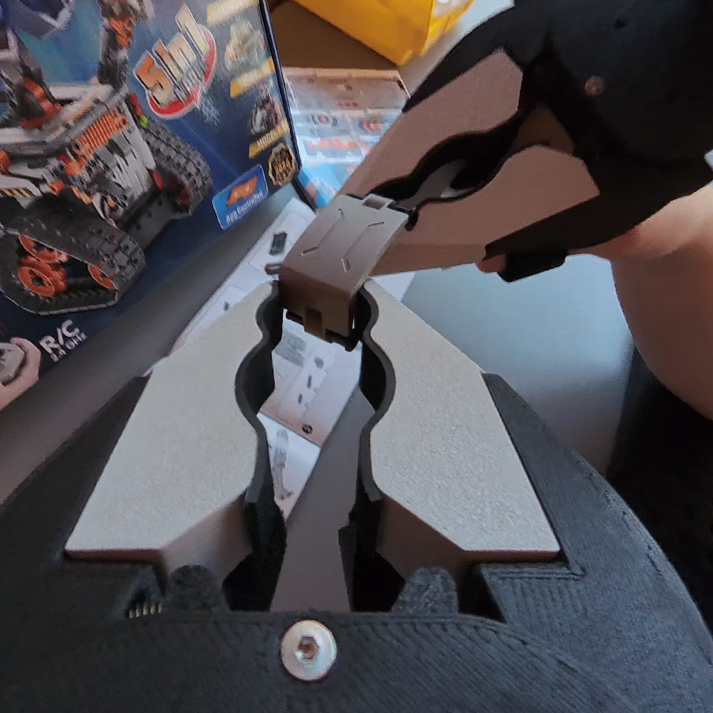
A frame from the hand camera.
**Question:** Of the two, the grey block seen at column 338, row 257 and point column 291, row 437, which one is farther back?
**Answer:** Point column 291, row 437, it's more distant.

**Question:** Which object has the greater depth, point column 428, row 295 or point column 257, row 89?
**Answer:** Point column 428, row 295, by depth.

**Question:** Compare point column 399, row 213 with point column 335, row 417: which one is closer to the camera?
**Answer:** Point column 399, row 213 sits closer.

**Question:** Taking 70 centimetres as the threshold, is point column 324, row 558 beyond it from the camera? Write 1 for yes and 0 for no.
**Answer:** 0

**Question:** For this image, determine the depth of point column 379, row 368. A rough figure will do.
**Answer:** 10 centimetres from the camera.

